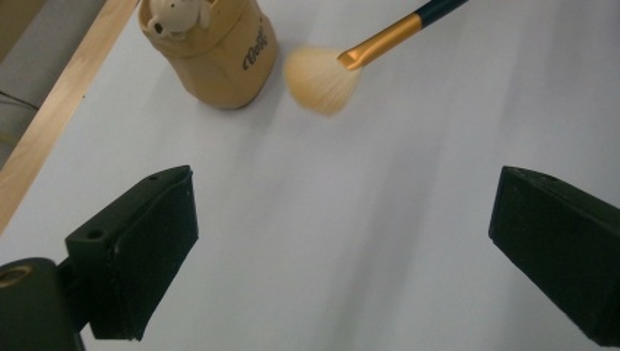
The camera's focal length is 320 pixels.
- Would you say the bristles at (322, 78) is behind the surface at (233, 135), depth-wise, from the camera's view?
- no
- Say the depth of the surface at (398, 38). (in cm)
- Roughly 11.6 centimetres from the viewpoint.
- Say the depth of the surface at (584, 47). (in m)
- Its depth is about 0.191 metres.
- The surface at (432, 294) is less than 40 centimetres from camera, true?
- yes
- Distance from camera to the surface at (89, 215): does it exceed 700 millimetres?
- no
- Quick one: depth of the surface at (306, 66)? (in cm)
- 11.2 centimetres or so.
